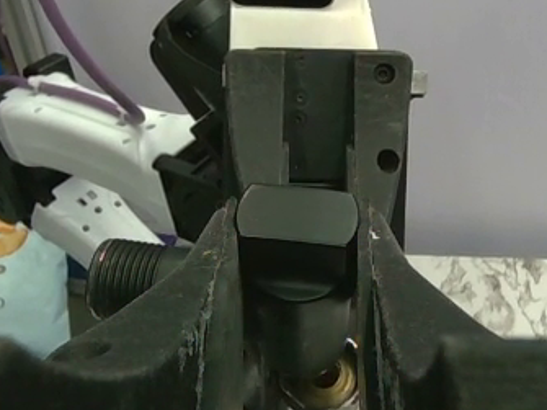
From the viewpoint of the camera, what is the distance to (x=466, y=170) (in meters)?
0.74

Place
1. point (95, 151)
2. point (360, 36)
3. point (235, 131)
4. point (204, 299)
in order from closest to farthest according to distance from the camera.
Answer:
point (204, 299) < point (235, 131) < point (360, 36) < point (95, 151)

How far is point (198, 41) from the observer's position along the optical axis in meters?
0.31

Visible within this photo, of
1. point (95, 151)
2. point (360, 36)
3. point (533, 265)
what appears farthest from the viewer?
point (533, 265)

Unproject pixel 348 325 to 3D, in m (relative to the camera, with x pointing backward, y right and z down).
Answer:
(-0.139, 0.016, 0.026)

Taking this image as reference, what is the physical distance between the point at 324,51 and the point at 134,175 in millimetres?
217

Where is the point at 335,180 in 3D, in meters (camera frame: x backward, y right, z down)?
(-0.243, 0.024, -0.010)

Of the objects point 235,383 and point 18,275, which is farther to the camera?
point 18,275

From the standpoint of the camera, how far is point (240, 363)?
0.12m

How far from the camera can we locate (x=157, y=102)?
2.399ft

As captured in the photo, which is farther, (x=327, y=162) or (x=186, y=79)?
(x=186, y=79)

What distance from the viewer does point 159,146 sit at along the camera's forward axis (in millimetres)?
410

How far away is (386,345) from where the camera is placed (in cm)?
7.7

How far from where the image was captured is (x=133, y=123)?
430 millimetres

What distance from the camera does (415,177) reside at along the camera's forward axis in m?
0.76

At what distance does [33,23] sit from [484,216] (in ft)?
1.83

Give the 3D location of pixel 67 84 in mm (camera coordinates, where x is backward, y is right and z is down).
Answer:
(-493, -155, -92)

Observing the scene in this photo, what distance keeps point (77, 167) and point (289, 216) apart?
37.2cm

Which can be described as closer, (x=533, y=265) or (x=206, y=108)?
(x=206, y=108)

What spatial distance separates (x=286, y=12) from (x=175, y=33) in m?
0.08

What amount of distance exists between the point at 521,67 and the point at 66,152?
45.4 centimetres

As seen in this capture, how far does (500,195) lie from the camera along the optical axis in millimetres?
755

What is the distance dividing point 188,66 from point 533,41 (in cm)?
44.2
